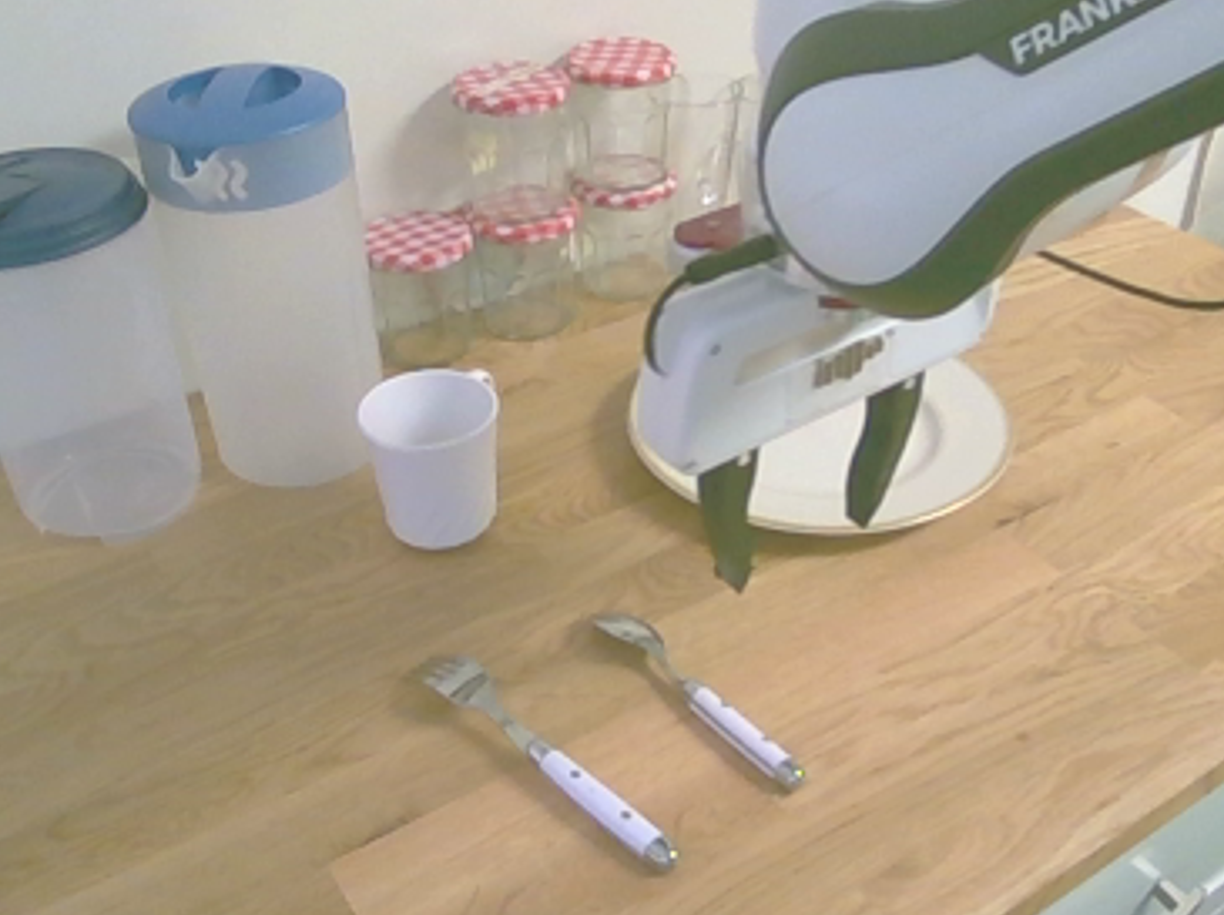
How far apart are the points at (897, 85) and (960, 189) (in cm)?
3.6
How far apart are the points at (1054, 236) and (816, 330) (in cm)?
16.4
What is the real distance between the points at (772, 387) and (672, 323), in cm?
6.4
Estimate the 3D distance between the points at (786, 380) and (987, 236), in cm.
20.2
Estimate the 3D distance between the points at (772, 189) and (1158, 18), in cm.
13.2
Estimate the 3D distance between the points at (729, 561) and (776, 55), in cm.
25.9
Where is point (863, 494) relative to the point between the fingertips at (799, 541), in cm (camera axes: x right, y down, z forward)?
3.5, -2.5, 0.7
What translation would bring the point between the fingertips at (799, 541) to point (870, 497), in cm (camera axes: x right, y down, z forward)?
3.8, -2.3, 0.4
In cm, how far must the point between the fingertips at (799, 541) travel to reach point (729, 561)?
4.9
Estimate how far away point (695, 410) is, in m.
0.57
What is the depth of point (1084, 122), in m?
0.36
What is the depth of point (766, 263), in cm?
56.4
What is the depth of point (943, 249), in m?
0.40
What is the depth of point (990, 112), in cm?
37.6
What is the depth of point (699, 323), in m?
0.55
